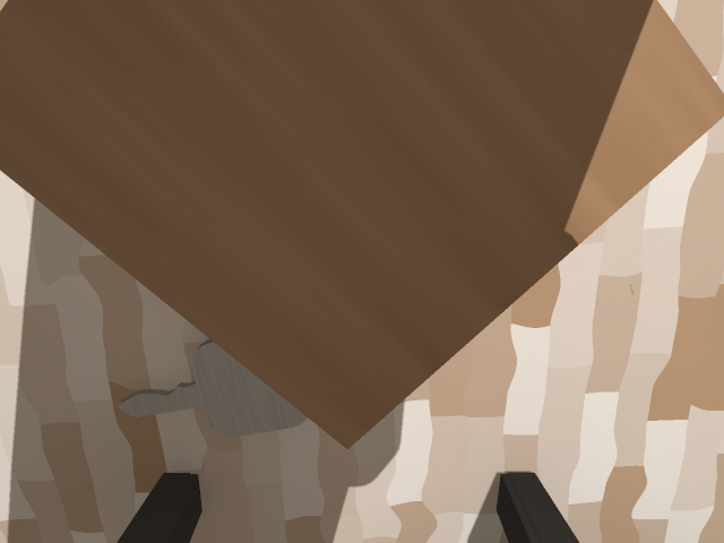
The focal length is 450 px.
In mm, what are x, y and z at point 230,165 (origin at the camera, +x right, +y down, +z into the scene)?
(-13, -10, 44)

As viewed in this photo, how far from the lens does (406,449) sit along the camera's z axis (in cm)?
11.9

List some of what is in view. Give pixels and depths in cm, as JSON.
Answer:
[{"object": "block", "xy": [343, 163], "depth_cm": 4.4}, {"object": "key", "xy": [220, 397], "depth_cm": 11.0}]

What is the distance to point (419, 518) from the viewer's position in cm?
12.6

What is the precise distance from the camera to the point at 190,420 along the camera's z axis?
0.377ft

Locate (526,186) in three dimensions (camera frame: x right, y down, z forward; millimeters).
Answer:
(17, -9, 46)

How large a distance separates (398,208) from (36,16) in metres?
0.04

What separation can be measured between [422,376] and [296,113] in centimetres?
3.1

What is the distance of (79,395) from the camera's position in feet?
0.37

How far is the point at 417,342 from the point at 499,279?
1.1cm

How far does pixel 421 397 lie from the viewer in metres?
0.12

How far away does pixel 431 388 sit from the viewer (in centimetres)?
11.4

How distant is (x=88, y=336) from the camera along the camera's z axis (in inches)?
4.23

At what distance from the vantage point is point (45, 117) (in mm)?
42
